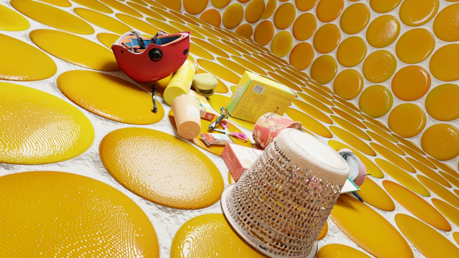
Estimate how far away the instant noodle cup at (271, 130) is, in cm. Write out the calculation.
Edge pixels: (256, 143), (299, 122)
True size across the view ≈ 14.5 cm
Size in the image = √((299 - 256)² + (143 - 122)²) = 48 px
Focal length ≈ 330 px
Depth = focal length × true size / size in the image = 330 × 14.5 / 48 = 99.7 cm
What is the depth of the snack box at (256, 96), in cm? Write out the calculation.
Edge pixels: (233, 92), (285, 112)
True size across the view ≈ 19.9 cm
Size in the image = √((285 - 233)² + (112 - 92)²) = 56 px
Depth = focal length × true size / size in the image = 330 × 19.9 / 56 = 117.3 cm
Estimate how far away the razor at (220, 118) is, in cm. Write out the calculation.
Edge pixels: (226, 109), (212, 130)
True size across the view ≈ 7.7 cm
Size in the image = √((226 - 212)² + (130 - 109)²) = 25 px
Depth = focal length × true size / size in the image = 330 × 7.7 / 25 = 101.6 cm
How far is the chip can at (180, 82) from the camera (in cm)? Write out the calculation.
Edge pixels: (192, 61), (169, 105)
True size across the view ≈ 15.8 cm
Size in the image = √((192 - 169)² + (105 - 61)²) = 50 px
Depth = focal length × true size / size in the image = 330 × 15.8 / 50 = 104.3 cm
